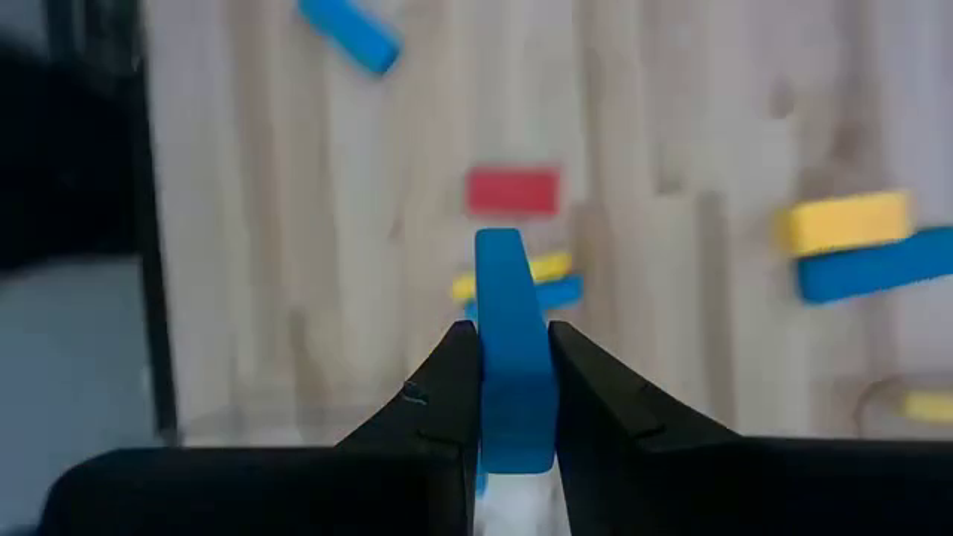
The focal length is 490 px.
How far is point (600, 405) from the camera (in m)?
0.070
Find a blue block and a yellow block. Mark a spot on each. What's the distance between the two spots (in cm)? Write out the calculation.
Blue block: at (845, 274), depth ~ 29.6 cm
Yellow block: at (852, 222), depth ~ 28.1 cm
Gap in the image plane ~ 3.2 cm
Depth gap = 29.6 - 28.1 = 1.5 cm
Straight-line distance = sqrt(gap in the image plane**2 + depth gap**2) = sqrt(3.2**2 + 1.5**2) = 3.5 cm
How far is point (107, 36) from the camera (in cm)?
33.3
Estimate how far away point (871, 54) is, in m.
0.303
